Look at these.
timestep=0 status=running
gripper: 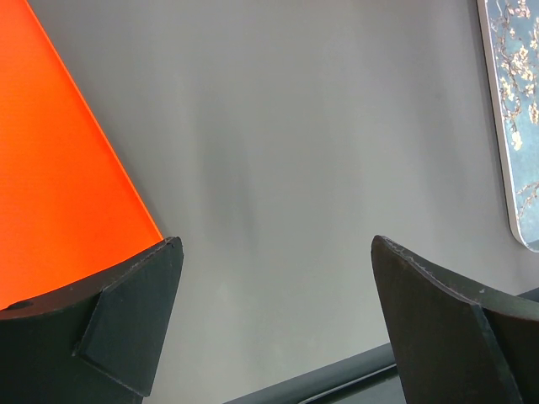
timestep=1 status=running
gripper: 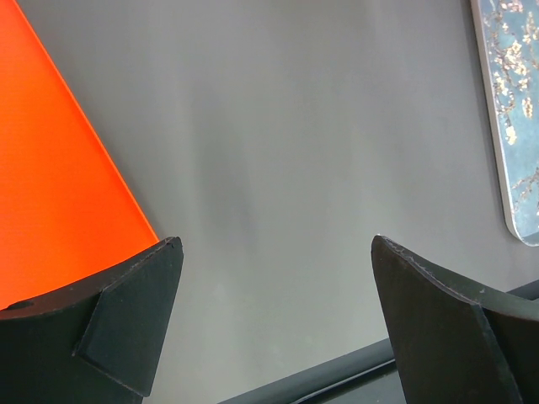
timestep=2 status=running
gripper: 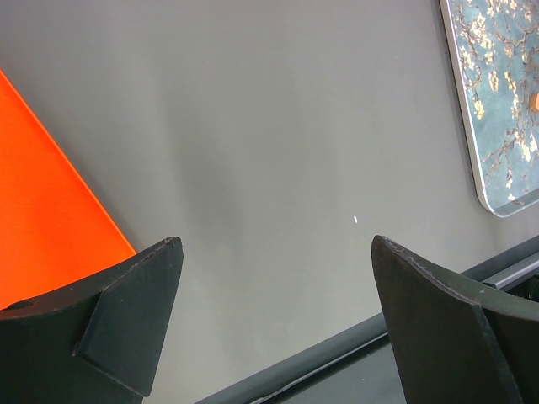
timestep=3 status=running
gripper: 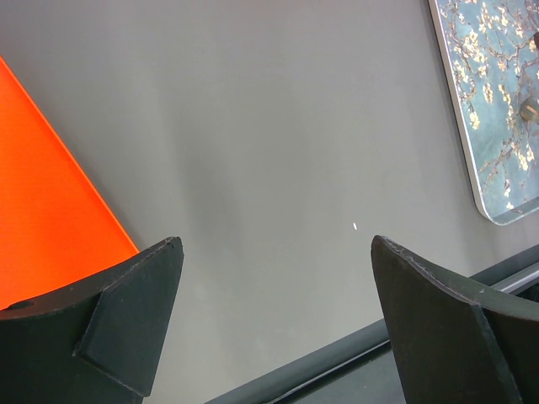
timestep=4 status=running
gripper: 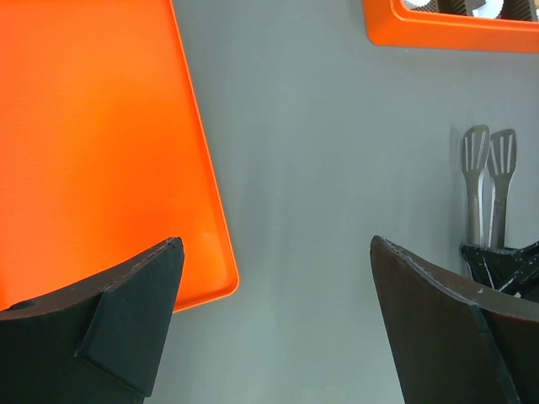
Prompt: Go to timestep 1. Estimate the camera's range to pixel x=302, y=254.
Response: 34.0 cm

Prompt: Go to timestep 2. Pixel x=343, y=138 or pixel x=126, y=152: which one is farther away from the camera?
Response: pixel x=343, y=138

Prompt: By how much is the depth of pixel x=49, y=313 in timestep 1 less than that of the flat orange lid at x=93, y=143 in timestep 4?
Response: 23.4 cm

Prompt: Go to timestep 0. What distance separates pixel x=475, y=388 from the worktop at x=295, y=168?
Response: 27.5 cm

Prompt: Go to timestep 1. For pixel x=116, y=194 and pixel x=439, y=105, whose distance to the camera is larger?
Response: pixel x=439, y=105

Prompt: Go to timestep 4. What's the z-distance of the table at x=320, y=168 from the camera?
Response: 35.8 cm

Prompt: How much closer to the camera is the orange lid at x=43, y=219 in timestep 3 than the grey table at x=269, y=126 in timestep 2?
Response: 7.2 cm

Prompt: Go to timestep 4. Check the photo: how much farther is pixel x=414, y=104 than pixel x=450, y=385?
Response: 32.0 cm

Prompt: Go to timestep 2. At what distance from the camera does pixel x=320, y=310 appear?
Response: 35.5 cm

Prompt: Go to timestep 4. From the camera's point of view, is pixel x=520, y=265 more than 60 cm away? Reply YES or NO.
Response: NO

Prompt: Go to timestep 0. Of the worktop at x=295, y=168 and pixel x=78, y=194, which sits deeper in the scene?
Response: the worktop at x=295, y=168

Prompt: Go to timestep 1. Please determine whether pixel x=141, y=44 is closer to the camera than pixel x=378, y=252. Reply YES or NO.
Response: NO

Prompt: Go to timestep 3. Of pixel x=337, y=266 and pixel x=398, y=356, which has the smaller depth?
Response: pixel x=398, y=356

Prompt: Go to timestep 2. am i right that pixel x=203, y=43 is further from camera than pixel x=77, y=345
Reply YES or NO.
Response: YES

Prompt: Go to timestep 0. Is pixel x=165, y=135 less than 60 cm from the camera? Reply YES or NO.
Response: YES

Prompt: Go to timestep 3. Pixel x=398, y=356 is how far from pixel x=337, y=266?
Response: 25.9 cm

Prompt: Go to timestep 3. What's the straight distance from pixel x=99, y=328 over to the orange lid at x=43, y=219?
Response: 22.6 cm

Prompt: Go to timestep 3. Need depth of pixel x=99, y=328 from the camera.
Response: 8.1 cm

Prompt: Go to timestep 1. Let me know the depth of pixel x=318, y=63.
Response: 34.9 cm

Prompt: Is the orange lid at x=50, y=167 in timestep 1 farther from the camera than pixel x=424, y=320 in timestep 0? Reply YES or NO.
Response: YES

